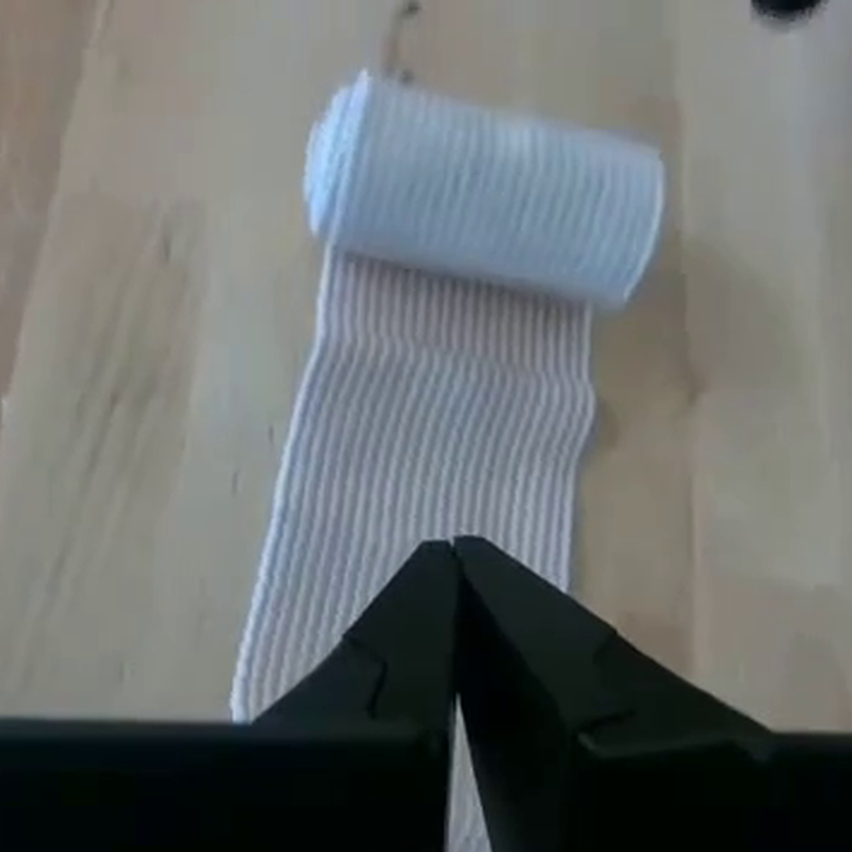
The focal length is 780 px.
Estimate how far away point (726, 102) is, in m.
0.252
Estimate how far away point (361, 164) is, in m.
0.179
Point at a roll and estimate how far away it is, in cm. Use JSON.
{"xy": [507, 200], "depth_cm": 18.4}
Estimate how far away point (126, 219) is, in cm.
20.7
